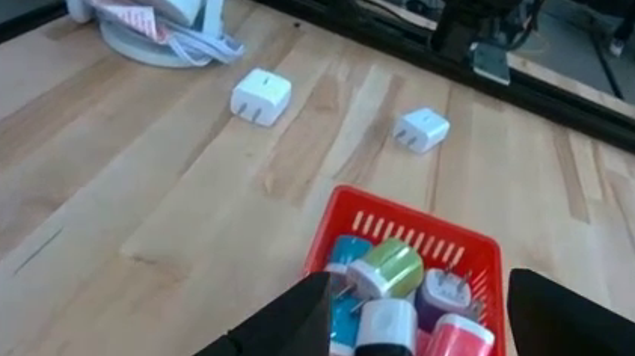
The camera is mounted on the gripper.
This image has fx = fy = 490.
Query: the depth at the red tray at pixel (365, 216)? [centimetres] Roughly is fine.
Result: approximately 32 centimeters
Query: Let me know the depth of the white plug at pixel (261, 91). [centimetres] Roughly is fine.
Result: approximately 42 centimeters
Query: Is the white plug at pixel (261, 91) small enough across to fit a 6 centimeters opening? Return a boolean.
Result: true
